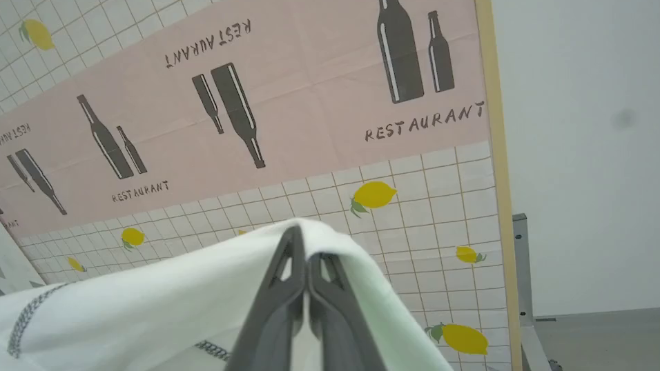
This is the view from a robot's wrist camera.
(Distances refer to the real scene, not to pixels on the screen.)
A straight line from point [146, 87] to point [549, 142] would be 77.5 centimetres long.
The estimated depth of point [549, 142] from the camera is 69.5 centimetres.
distance from point [395, 165] to point [42, 8] is roughly 71.0 centimetres
The distance between the lens and point [289, 24] is 51.8 centimetres.
